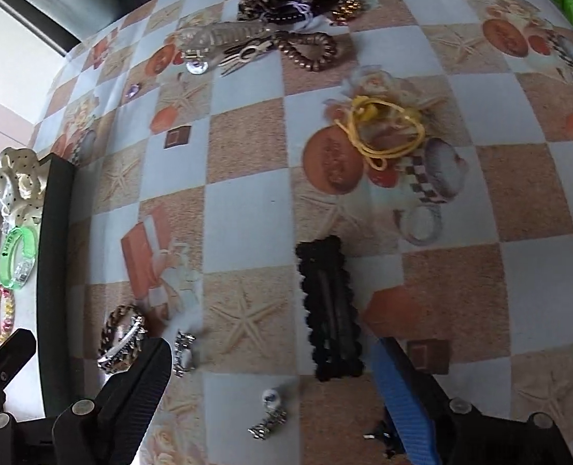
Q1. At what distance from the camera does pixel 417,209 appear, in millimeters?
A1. 181

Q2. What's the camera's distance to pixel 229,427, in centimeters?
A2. 17.3

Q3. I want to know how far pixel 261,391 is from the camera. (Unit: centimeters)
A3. 17.5

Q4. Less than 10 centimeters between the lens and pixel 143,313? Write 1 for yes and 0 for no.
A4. 0

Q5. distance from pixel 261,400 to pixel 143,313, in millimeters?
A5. 110

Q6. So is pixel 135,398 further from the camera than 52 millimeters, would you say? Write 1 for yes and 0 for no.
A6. 1

